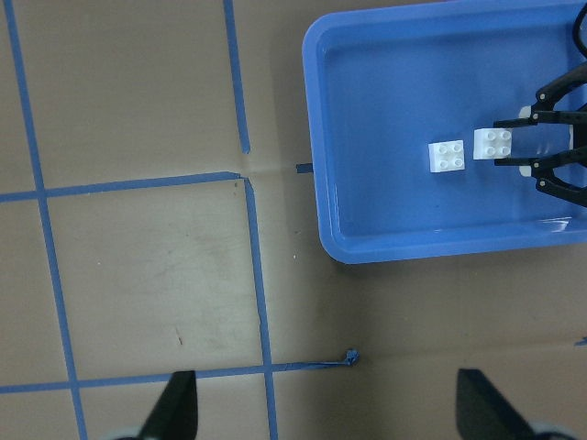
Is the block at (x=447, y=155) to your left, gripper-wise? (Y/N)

N

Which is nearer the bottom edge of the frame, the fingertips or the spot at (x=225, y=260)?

The fingertips are closer to the bottom edge than the spot at (x=225, y=260).

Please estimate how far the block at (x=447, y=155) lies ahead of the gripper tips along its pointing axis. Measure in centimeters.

32cm along the approach axis.

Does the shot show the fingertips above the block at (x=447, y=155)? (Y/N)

N.

